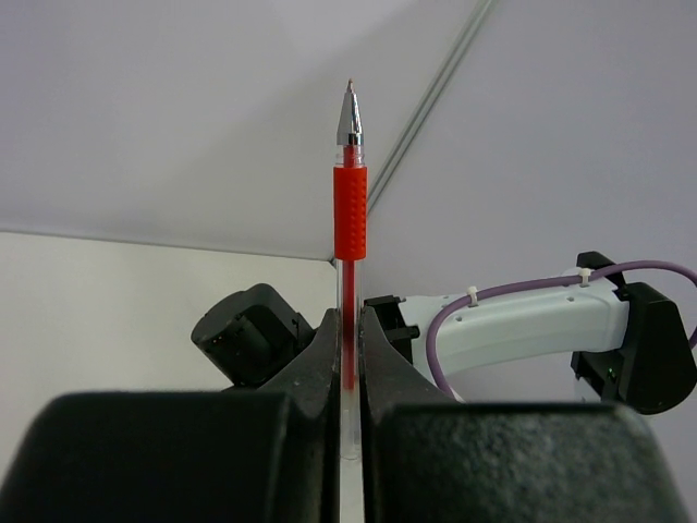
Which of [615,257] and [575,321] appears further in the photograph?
[615,257]

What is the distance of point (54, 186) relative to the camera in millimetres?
639

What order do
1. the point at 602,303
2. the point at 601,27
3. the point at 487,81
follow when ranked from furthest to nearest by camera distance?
the point at 487,81 → the point at 601,27 → the point at 602,303

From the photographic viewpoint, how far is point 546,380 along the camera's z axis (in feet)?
2.766

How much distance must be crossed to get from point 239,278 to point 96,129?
341 millimetres

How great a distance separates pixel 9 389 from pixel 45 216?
1.108 feet

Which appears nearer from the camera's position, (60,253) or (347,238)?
(347,238)

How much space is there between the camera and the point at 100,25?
0.556 meters

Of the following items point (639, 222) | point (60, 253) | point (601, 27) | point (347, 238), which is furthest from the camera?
point (601, 27)

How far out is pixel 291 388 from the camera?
0.081 m

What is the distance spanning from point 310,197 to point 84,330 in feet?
1.894

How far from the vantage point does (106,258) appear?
0.666m

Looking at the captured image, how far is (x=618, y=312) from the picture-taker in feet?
1.112

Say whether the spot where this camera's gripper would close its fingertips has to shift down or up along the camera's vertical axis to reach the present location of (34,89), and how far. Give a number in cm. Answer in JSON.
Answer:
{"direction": "up", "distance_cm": 24.6}

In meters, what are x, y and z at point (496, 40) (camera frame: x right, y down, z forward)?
(0.312, -0.492, 0.935)

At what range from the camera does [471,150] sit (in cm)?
96.5

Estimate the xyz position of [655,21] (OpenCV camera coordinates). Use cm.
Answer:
(53.2, -42.9, 75.0)

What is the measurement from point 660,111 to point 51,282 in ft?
3.279

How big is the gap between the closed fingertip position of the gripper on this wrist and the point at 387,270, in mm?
947

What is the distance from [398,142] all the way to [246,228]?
43.6 cm

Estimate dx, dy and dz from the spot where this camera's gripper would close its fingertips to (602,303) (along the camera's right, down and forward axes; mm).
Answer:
(199, 13, 188)

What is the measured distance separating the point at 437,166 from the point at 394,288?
0.315 metres

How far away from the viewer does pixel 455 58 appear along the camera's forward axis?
991mm

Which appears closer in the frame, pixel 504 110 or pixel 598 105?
pixel 598 105

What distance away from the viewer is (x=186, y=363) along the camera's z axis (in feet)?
1.866

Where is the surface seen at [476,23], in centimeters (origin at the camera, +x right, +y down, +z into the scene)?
(27.7, -54.7, 96.3)

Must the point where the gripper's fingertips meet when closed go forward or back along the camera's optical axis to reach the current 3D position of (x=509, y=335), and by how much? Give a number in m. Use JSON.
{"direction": "forward", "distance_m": 0.195}
